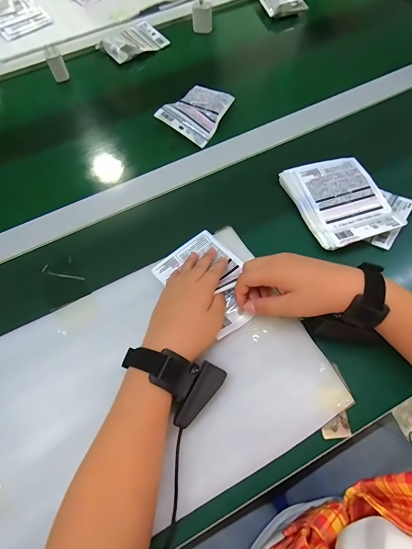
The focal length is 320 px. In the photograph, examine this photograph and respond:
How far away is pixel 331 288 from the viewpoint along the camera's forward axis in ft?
1.095

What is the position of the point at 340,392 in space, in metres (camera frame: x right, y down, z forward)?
(0.148, 0.129, 0.353)

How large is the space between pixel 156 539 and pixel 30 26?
0.972m

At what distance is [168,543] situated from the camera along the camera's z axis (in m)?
0.307

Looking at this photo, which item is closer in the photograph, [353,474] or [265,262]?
[265,262]

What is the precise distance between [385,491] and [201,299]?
0.270m

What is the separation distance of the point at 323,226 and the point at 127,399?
1.084 ft

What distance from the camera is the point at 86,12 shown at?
2.423ft

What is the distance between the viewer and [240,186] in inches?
26.30

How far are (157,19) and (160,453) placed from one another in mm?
853

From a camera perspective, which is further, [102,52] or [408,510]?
[102,52]

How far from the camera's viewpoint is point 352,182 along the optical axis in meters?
0.465

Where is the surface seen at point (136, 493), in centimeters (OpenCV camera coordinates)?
(-6.4, 20.2, 29.7)

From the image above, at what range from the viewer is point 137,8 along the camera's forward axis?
737 millimetres

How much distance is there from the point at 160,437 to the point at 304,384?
16.4cm

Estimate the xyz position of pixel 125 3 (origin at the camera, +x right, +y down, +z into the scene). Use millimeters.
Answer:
(-187, -628, 746)

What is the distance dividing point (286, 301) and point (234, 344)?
3.14 inches

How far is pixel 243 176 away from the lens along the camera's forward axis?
0.657 m

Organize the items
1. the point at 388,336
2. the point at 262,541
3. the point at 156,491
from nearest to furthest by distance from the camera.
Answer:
the point at 156,491 → the point at 388,336 → the point at 262,541

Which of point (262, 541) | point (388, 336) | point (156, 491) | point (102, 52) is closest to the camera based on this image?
point (156, 491)

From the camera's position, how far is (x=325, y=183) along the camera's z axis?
1.539ft

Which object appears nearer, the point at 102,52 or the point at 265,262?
the point at 265,262

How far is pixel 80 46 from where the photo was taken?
26.48 inches
